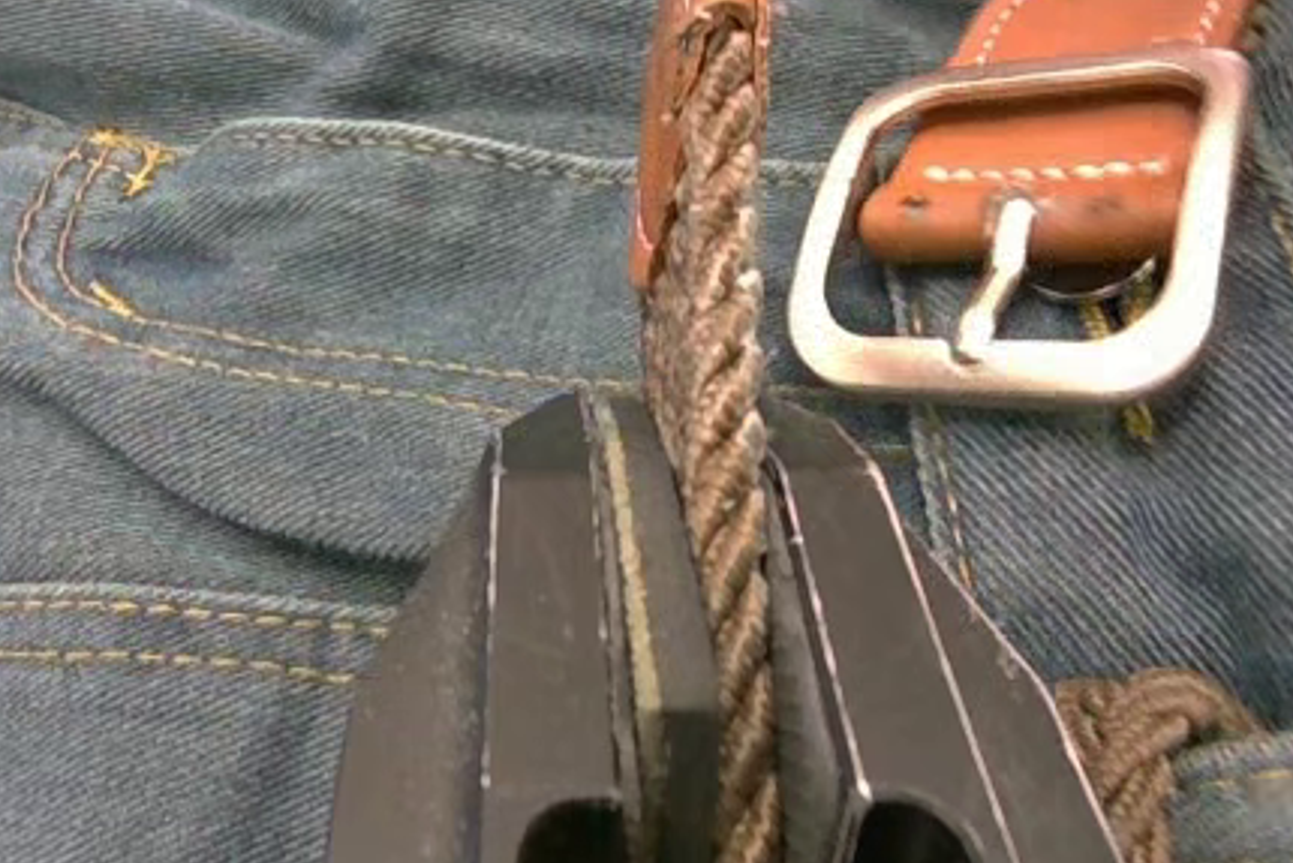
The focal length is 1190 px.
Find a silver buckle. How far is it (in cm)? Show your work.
Position in the image: (972, 365)
Edges: (810, 214), (1225, 229)
Apparent size = sqrt((1225 - 810)**2 + (229 - 214)**2) = 415 px
True size ~ 3.7 cm
Depth = focal length * true size / apparent size = 1190 * 3.7 / 415 = 10.6 cm
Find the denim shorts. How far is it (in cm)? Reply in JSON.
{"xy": [130, 55], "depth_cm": 15.2}
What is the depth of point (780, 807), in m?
0.063
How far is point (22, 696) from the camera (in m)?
0.110
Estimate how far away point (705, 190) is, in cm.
7.8
